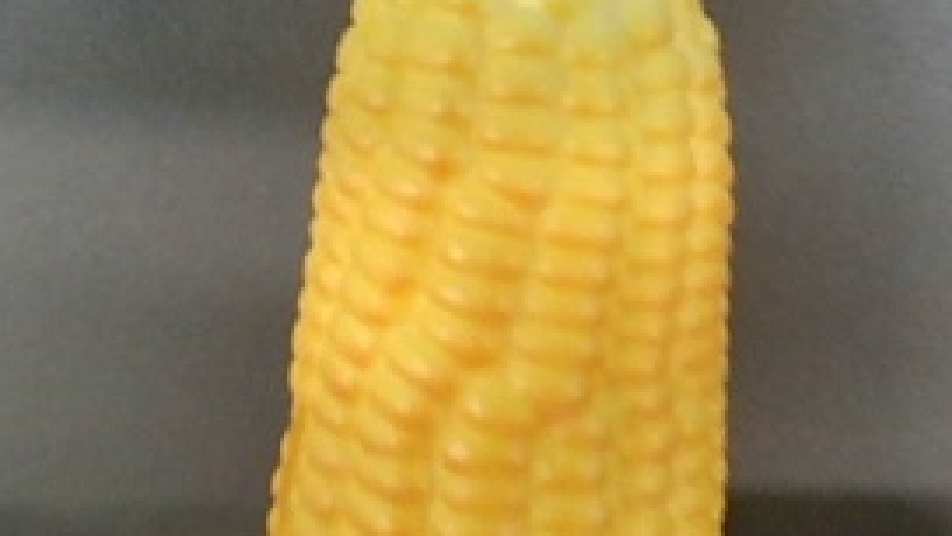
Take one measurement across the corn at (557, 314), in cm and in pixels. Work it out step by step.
Actual size: about 4.1 cm
Opposite edges: (301, 290), (727, 330)
Size in the image = sqrt((727 - 301)^2 + (330 - 290)^2) = 428 px
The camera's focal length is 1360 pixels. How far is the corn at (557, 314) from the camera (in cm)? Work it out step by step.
Depth = focal length * actual size / size in the image = 1360 * 4.1 / 428 = 13.0 cm
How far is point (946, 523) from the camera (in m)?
0.16
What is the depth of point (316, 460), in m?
0.13
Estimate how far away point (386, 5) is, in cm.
12.6
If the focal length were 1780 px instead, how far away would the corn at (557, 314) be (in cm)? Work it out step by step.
Depth = focal length * actual size / size in the image = 1780 * 4.1 / 428 = 17.1 cm
